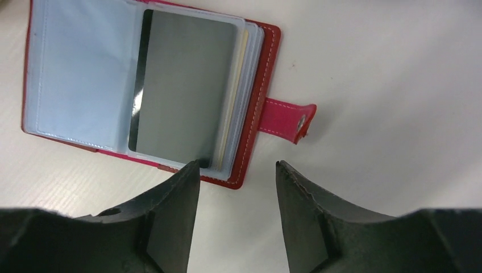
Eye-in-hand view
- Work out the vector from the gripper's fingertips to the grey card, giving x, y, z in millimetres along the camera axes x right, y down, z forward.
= [-34, -54, 3]
